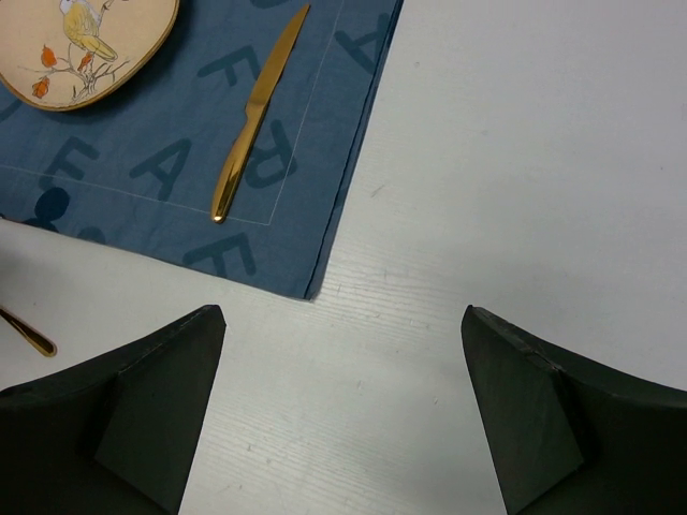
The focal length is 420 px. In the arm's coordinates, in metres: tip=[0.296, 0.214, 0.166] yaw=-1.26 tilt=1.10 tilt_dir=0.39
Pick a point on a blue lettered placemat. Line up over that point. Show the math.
Blue lettered placemat: at (118, 172)
Spot straight below the gripper: (378, 338)
Error right in the image ≈ -0.228 m
Error up in the image ≈ 0.147 m
Image right, in the arm's axes = (cos(yaw), sin(yaw)) = (cos(-1.26), sin(-1.26)) = (0.306, -0.952)
Image up, in the arm's axes = (-sin(yaw), cos(yaw)) = (0.952, 0.306)
Move = error right × image right + error up × image up = -0.228 × (0.306, -0.952) + 0.147 × (0.952, 0.306) = (0.070, 0.262) m
New position = tip + move = (0.296, 0.214) + (0.070, 0.262) = (0.366, 0.476) m
Length of the move = √(0.070² + 0.262²) = 0.271 m
Lined up already (within 0.02 m)? 0.271 ≥ 0.02, so no
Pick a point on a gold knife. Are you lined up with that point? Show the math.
Gold knife: at (256, 107)
Spot straight below the gripper: (378, 338)
Error right in the image ≈ -0.102 m
Error up in the image ≈ 0.197 m
Image right, in the arm's axes = (cos(yaw), sin(yaw)) = (cos(-1.26), sin(-1.26)) = (0.306, -0.952)
Image up, in the arm's axes = (-sin(yaw), cos(yaw)) = (0.952, 0.306)
Move = error right × image right + error up × image up = -0.102 × (0.306, -0.952) + 0.197 × (0.952, 0.306) = (0.156, 0.157) m
New position = tip + move = (0.296, 0.214) + (0.156, 0.157) = (0.452, 0.371) m
Length of the move = √(0.156² + 0.157²) = 0.221 m
Lined up (within 0.02 m)? 0.221 ≥ 0.02, so no
